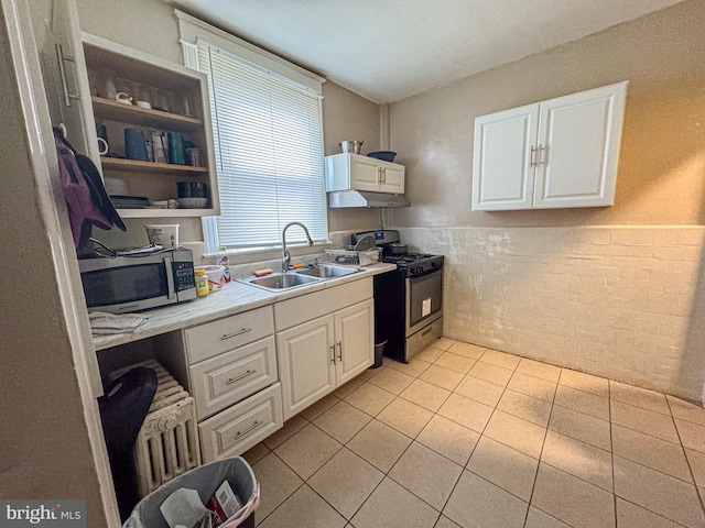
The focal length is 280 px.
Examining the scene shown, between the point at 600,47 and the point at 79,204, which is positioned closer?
the point at 79,204

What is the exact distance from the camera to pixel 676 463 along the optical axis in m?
1.46

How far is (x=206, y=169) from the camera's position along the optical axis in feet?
5.37

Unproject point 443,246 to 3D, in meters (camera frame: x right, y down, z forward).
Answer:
(0.94, -0.18, 2.93)

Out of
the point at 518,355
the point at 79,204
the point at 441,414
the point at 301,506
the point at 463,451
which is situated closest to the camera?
the point at 79,204

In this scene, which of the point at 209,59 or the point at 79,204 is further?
the point at 209,59

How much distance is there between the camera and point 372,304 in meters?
2.28

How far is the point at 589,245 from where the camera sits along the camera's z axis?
2172mm

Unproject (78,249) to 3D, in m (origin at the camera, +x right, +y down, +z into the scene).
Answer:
(-1.06, -0.06, 1.10)

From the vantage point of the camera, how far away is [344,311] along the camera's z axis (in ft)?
6.66

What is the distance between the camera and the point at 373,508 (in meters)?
1.29

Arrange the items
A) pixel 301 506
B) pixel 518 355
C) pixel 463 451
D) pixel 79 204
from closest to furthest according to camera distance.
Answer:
pixel 79 204 → pixel 301 506 → pixel 463 451 → pixel 518 355

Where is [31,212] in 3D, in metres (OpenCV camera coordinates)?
(-0.43, -0.07, 0.38)

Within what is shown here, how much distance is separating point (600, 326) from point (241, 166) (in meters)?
3.00

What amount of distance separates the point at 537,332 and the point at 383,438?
1.69m

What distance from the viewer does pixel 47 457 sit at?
15.5 inches

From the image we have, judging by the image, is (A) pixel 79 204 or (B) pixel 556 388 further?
(B) pixel 556 388

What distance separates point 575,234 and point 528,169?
638mm

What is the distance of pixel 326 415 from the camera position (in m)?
1.92

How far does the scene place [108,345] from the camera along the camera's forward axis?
104 centimetres

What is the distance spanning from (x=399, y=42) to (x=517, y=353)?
2773 millimetres

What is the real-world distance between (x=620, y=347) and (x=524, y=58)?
2381 millimetres

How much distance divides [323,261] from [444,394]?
146cm
